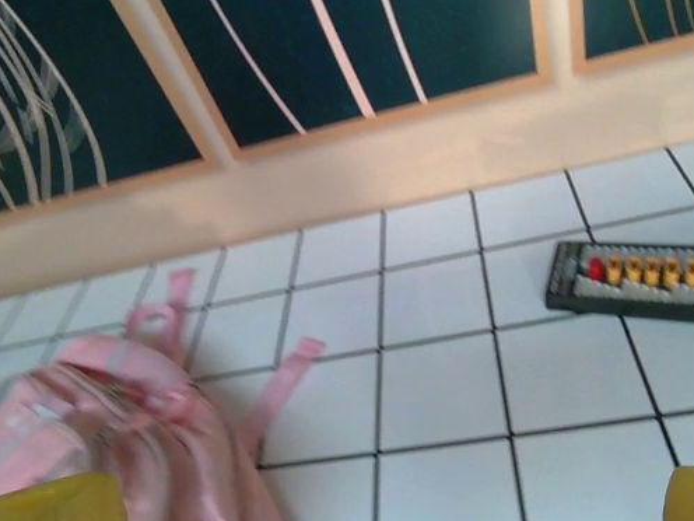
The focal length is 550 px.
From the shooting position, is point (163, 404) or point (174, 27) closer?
point (163, 404)

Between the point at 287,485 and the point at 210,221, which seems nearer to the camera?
the point at 287,485

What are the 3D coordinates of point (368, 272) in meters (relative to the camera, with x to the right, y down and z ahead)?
(0.022, 0.013, 0.562)

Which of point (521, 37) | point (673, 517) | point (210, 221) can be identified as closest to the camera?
point (673, 517)

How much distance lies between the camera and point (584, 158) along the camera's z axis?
56.6 cm

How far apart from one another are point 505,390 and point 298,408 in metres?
0.173

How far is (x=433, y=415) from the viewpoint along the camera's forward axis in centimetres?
41.7

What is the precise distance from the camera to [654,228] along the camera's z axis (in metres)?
0.477

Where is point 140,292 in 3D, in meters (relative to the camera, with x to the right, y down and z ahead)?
(-0.245, 0.038, 0.671)

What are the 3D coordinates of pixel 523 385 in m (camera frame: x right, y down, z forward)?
(0.135, 0.095, 0.408)

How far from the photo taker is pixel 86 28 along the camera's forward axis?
53.1cm

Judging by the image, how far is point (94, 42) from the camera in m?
0.538

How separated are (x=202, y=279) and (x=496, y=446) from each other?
39.8 cm

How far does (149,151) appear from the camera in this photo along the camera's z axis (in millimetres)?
611

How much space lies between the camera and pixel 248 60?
53.5 cm

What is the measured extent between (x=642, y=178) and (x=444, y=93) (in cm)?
21.1

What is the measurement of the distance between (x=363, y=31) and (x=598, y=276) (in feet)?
0.971

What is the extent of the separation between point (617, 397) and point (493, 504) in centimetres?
11.8

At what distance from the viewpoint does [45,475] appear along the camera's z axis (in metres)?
0.324

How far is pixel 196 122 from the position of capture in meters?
0.583

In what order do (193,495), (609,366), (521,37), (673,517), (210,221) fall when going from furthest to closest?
(210,221)
(521,37)
(609,366)
(193,495)
(673,517)

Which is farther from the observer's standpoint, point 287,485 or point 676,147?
point 676,147

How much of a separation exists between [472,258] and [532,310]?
0.295 feet
